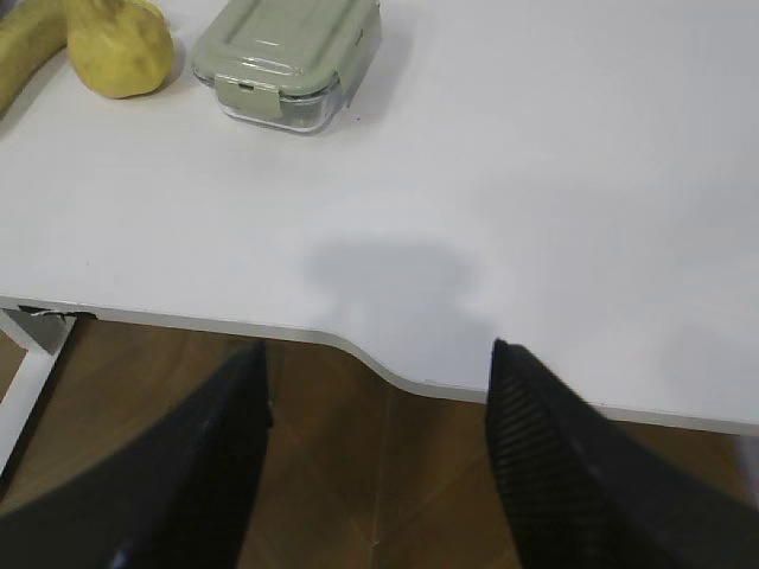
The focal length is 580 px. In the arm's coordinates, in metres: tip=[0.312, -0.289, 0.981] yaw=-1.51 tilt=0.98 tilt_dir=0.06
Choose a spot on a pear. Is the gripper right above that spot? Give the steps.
Pear: pixel (120, 40)
Going straight down, the gripper lands at: (367, 522)
Gap right in the picture ≈ -0.169 m
Gap up in the picture ≈ 0.303 m
Picture right, in the arm's axes = (cos(yaw), sin(yaw)) = (cos(-1.51), sin(-1.51)) = (0.061, -0.998)
Picture up, in the arm's axes = (-sin(yaw), cos(yaw)) = (0.998, 0.061)
Move = gap right × picture right + gap up × picture up = -0.169 × (0.061, -0.998) + 0.303 × (0.998, 0.061) = (0.292, 0.187) m
Target = tip + move = (0.312, -0.289) + (0.292, 0.187) = (0.604, -0.102) m
Distance to move = √(0.292² + 0.187²) = 0.347 m
Lined up (within 0.02 m)? 0.347 ≥ 0.02, so no
